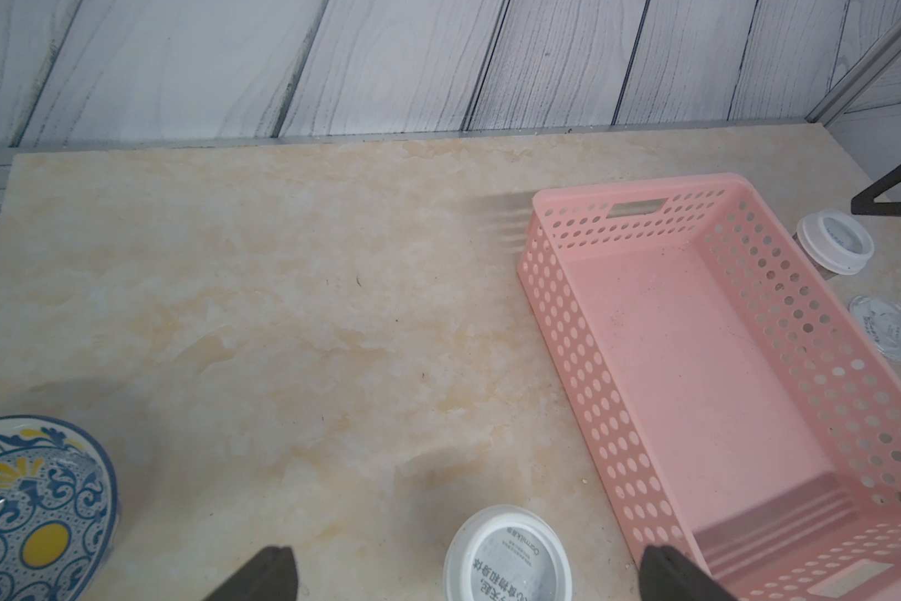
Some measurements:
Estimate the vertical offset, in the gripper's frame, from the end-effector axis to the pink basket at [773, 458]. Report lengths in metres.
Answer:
0.152 m down.
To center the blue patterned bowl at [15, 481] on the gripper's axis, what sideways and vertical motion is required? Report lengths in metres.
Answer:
0.265 m left, 0.082 m down.
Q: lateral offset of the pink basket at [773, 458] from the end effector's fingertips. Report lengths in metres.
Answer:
0.289 m right.
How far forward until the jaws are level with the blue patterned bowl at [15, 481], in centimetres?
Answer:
10.2 cm.
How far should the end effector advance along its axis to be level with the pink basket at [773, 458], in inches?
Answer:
7.7 in.
